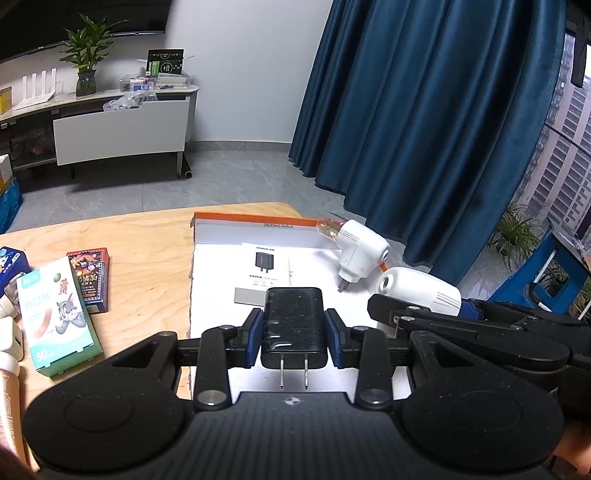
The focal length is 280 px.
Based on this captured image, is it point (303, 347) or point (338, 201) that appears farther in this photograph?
point (338, 201)

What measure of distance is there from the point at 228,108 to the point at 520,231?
208.3 cm

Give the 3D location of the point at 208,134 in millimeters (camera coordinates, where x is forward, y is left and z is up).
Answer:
(1543, 534, 732)

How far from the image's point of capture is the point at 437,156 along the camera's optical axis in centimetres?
96.7

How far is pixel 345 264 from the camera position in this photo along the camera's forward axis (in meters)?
0.321

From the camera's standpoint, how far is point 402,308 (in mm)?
154

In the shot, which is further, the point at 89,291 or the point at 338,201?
the point at 338,201

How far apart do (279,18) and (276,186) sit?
3.373 ft

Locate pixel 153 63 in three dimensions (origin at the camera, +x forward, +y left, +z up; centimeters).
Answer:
(101.5, 71.9, 96.3)

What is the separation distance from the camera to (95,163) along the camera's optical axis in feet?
3.894

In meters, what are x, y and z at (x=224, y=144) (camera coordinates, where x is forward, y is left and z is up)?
(1.618, 0.446, 0.691)

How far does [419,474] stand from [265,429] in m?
0.033

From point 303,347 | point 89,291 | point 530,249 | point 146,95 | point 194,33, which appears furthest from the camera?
point 530,249

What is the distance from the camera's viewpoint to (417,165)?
1028mm

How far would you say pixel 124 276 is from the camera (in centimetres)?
27.9

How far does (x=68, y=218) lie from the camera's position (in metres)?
0.838

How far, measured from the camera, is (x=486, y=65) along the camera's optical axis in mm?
639

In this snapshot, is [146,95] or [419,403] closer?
[419,403]

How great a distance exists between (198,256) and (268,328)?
0.754 ft

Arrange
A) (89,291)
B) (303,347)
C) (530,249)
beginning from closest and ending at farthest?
(303,347) → (89,291) → (530,249)

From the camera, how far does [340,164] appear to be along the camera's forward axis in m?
1.423

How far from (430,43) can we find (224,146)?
52.38 inches

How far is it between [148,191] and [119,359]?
1250 mm
